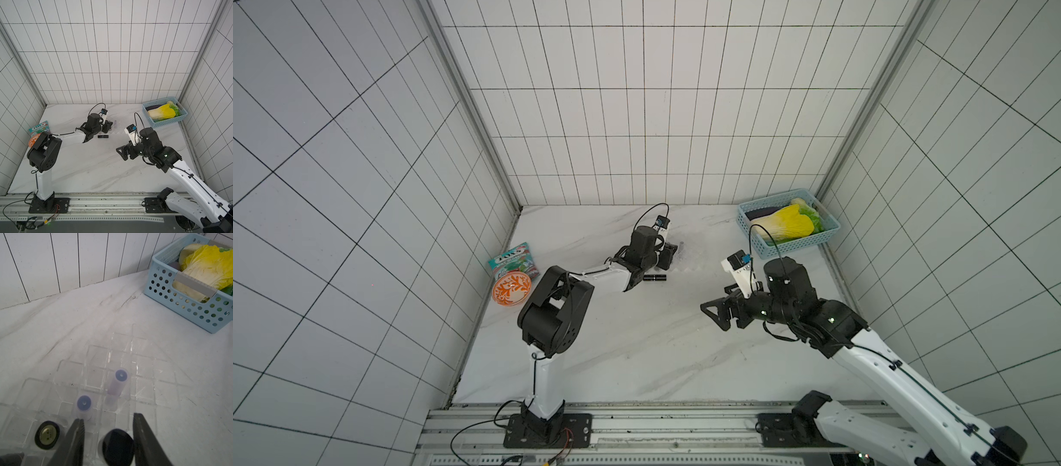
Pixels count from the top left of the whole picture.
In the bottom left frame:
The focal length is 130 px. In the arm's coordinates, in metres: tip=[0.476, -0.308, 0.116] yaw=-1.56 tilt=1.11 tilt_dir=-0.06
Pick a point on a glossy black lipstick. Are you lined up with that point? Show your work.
Glossy black lipstick: at (117, 447)
Going straight down, the gripper lands at: (91, 436)
Gap right in the image ≈ 0.008 m
Gap up in the image ≈ -0.013 m
Image right, in the arm's axes = (cos(yaw), sin(yaw)) = (cos(-1.56), sin(-1.56)) = (0.011, -1.000)
Image up, in the arm's axes = (-sin(yaw), cos(yaw)) = (1.000, 0.011)
Move = gap right × image right + gap up × image up = 0.008 × (0.011, -1.000) + (-0.013) × (1.000, 0.011) = (-0.013, -0.008) m
Goal = tip + move = (0.476, -0.308) + (-0.013, -0.008) = (0.463, -0.316) m
Distance to move = √((-0.013)² + (-0.008)²) = 0.015 m
Lined up (within 0.02 m)? 0.015 < 0.02, so yes
